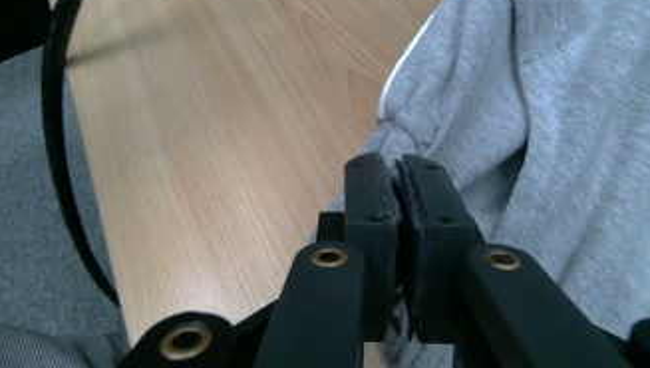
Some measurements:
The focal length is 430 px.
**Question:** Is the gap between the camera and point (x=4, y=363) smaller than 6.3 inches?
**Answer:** No.

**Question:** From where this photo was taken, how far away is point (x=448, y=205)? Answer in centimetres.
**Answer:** 8.3 centimetres or so.

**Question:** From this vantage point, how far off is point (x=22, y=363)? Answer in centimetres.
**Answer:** About 24.1 centimetres from the camera.

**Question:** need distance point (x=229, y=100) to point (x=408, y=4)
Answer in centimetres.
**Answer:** That's roughly 12.2 centimetres.

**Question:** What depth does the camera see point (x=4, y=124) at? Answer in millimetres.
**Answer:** Maybe 1170 millimetres.

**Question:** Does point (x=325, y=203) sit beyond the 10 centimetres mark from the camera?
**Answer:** Yes.

